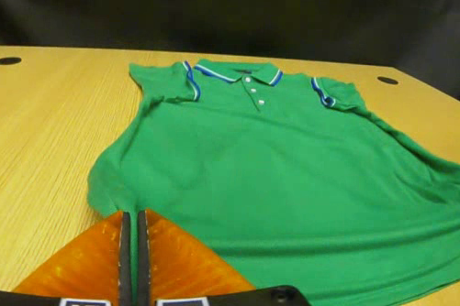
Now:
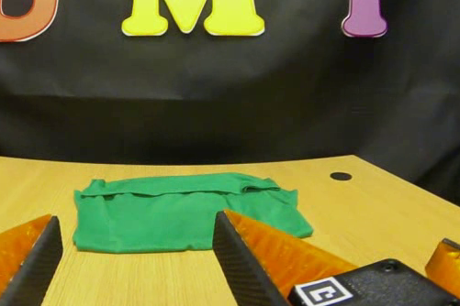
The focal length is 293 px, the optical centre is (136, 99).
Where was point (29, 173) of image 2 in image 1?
[70, 57]
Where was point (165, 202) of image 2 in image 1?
[224, 77]
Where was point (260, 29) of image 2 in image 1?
out of view
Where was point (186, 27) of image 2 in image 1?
out of view
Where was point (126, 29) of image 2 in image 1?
out of view
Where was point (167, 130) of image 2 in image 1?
[215, 17]
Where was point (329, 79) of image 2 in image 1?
out of view
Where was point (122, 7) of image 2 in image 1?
out of view
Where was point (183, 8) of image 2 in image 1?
out of view
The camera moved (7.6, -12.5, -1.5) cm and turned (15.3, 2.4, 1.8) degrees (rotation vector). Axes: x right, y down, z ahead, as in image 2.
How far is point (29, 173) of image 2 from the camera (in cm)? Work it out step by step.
Same point in image 1: (70, 57)
Lens distortion: too large to triangulate
Depth ≈ 61.2 cm
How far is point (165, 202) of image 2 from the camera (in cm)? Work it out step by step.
Same point in image 1: (224, 77)
Lens distortion: too large to triangulate
Depth ≈ 48.8 cm
